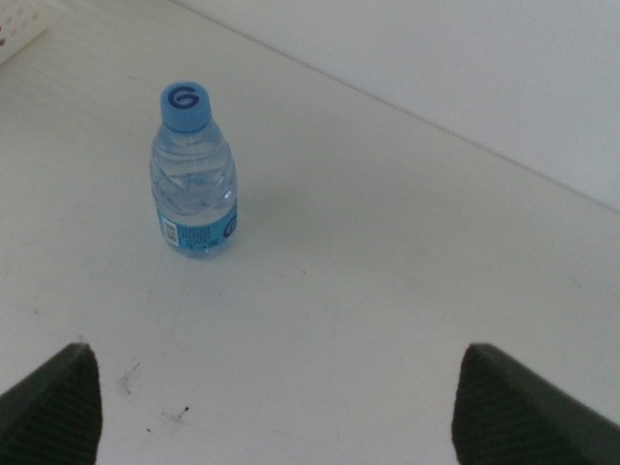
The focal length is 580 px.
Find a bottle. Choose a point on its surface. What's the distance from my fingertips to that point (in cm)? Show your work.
Where the fingertips would meet: at (279, 386), depth ≈ 11.9 cm
Bottle: at (190, 165), depth ≈ 39.3 cm
Forward = object depth - fingertip depth = 39.3 - 11.9 = 27.4 cm
Right of the fingertips ≈ -4.5 cm
Down from the fingertips ≈ -7.5 cm
Total distance = sqrt(forward^2 + right^2 + down^2) = sqrt(27.4^2 + (-4.5)^2 + (-7.5)^2) = 28.8 cm
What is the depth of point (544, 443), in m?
0.09
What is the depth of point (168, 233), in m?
0.47
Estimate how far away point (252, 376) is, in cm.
45.3
